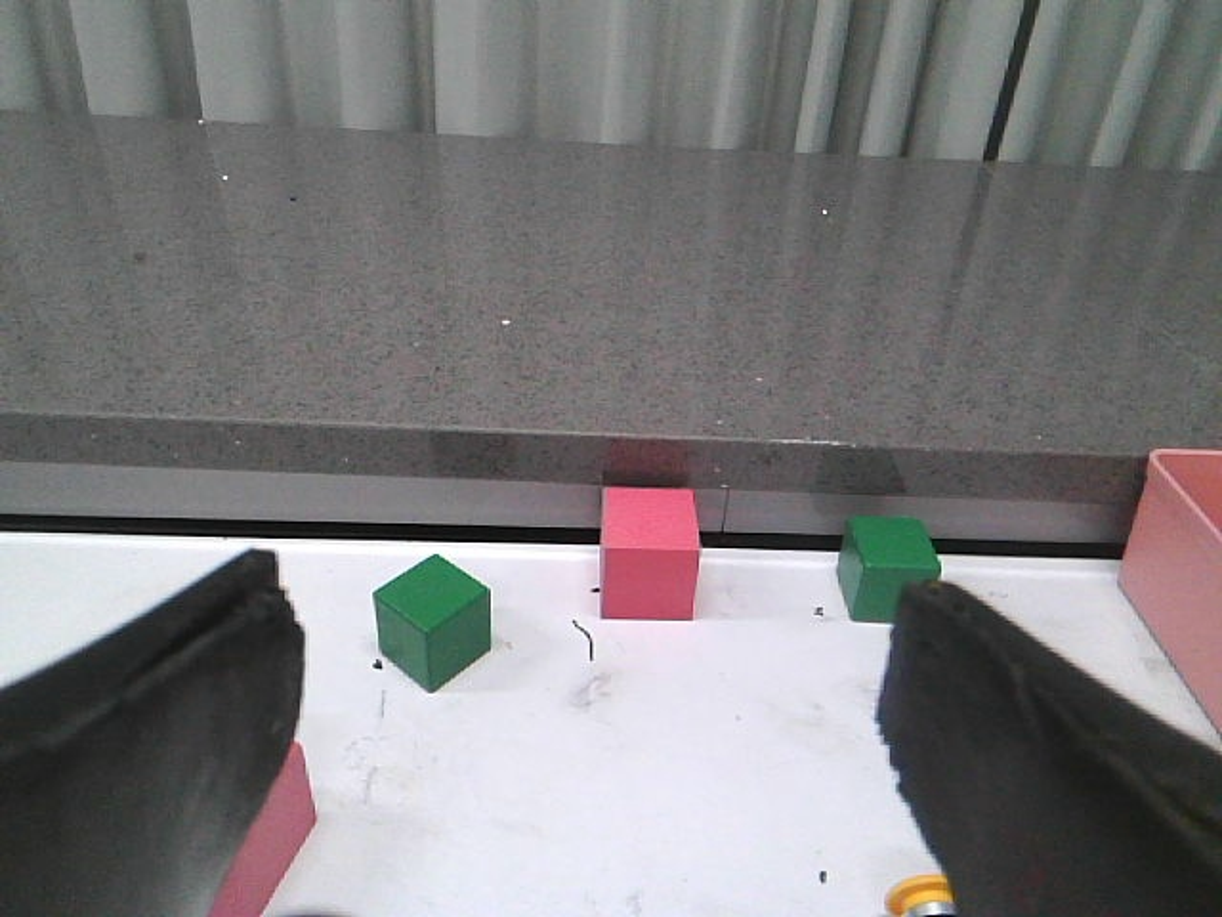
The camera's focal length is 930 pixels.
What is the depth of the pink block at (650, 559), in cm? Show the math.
True span ≈ 8.1 cm
Edges: (650, 490), (650, 618)
Span in pixels = 618 - 490 = 128 px
Depth = focal length · true span / span in pixels = 930 · 8.1 / 128 = 58.9 cm
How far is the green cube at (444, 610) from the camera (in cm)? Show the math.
True span ≈ 6.9 cm
Edges: (386, 654), (480, 585)
Span in pixels = √((480 - 386)² + (654 - 585)²) = 117 px
Depth = focal length · true span / span in pixels = 930 · 6.9 / 117 = 54.8 cm
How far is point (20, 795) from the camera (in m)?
0.068
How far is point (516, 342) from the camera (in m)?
0.698
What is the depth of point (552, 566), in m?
0.635
